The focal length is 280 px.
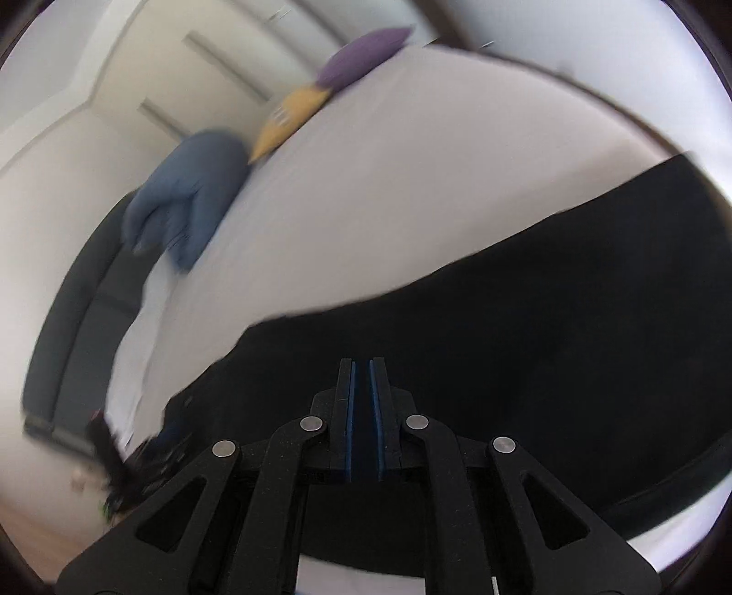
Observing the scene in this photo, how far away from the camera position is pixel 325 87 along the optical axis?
0.69m

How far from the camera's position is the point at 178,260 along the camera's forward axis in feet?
2.87

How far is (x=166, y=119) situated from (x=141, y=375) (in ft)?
7.08

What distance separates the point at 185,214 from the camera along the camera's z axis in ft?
2.68

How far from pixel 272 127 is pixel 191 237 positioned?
48.1 cm

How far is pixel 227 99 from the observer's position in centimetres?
172.7

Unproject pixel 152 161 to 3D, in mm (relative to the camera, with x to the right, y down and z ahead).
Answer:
(-1986, -1266, 1785)

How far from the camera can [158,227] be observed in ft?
2.71

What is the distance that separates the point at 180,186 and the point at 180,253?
0.27m

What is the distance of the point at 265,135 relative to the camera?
825 millimetres

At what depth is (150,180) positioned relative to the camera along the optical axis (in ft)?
2.36

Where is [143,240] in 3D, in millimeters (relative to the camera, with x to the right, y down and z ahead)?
(-904, -231, 846)

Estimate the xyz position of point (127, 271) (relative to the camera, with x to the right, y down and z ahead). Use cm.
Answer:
(-146.1, -15.7, 123.2)

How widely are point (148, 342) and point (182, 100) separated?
2042 millimetres

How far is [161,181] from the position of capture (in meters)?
0.70

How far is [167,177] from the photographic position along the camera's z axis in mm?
702
